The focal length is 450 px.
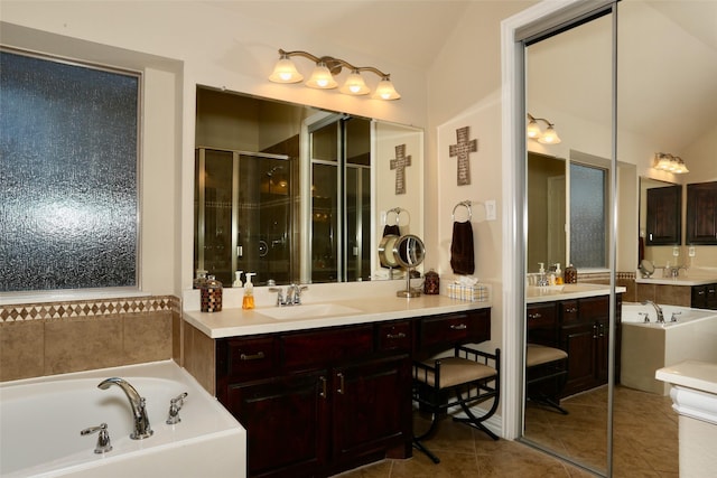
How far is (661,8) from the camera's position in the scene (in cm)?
211

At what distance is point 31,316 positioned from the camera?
224cm

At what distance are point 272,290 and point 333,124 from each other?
3.82 ft

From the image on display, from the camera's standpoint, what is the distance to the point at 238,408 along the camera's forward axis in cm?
198

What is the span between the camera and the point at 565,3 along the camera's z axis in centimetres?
241

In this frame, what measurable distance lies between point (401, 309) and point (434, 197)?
1116mm

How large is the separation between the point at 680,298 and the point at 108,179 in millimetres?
2926

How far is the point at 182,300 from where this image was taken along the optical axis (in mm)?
2400

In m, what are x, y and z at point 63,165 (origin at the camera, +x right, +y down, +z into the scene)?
(-1.54, -0.39, 2.35)

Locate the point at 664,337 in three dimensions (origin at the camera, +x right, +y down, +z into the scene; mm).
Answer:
(1436, 462, 2111)

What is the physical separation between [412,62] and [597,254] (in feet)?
6.06

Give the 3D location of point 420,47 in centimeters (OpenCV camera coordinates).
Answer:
(44, -135, 317)

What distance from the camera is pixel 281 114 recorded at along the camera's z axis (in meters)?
2.78

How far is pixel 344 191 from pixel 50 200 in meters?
1.67

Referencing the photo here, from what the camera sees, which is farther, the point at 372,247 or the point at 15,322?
the point at 372,247

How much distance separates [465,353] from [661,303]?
124cm

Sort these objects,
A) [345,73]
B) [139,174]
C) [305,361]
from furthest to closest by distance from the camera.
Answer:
[345,73] → [139,174] → [305,361]

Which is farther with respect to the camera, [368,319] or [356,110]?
[356,110]

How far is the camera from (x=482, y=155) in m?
2.91

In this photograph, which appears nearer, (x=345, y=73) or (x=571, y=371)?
(x=571, y=371)

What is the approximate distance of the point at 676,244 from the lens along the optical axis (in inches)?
81.0

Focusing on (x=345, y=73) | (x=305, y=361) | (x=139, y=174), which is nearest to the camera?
(x=305, y=361)

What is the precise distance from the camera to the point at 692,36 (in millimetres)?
2000
